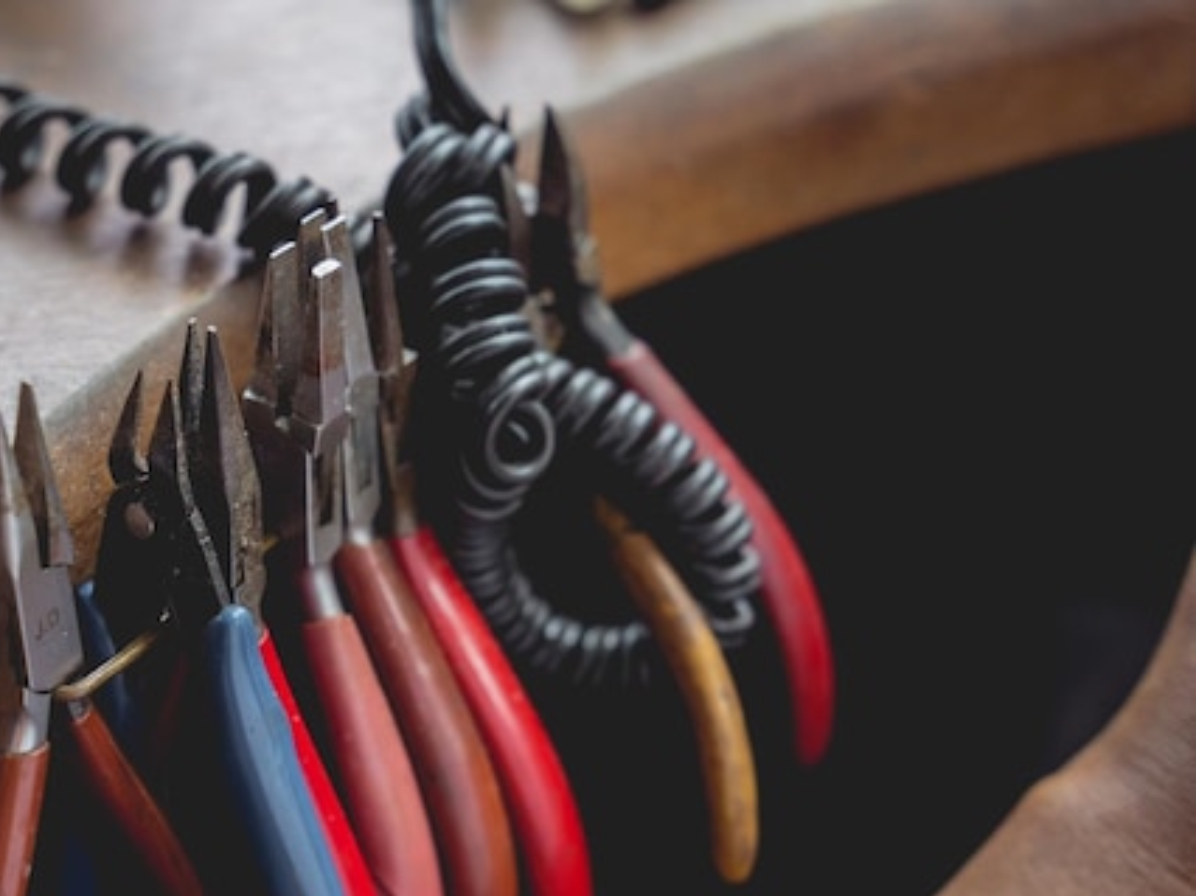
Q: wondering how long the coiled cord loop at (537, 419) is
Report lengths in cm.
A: 9.8 centimetres
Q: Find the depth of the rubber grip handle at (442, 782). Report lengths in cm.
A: 46.5 centimetres
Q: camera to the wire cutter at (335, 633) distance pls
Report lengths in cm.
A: 46.1 centimetres
